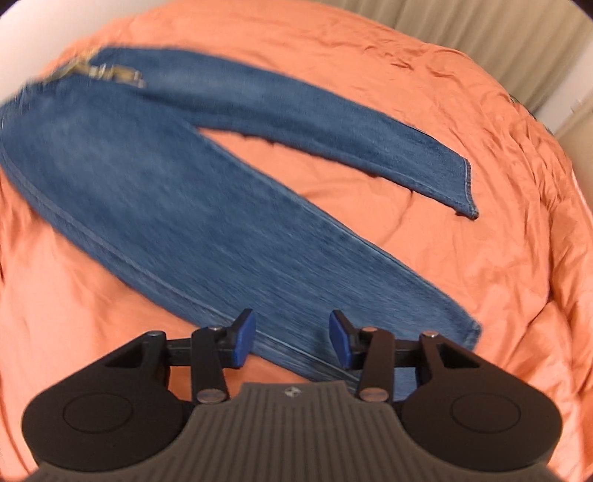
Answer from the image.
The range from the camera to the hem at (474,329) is 0.234 meters.
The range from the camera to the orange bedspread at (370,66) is 0.574 meters.
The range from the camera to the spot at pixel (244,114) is 0.363 meters.
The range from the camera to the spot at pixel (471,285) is 0.303 meters.
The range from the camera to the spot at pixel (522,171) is 0.514 meters.
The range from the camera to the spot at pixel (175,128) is 0.320 meters.
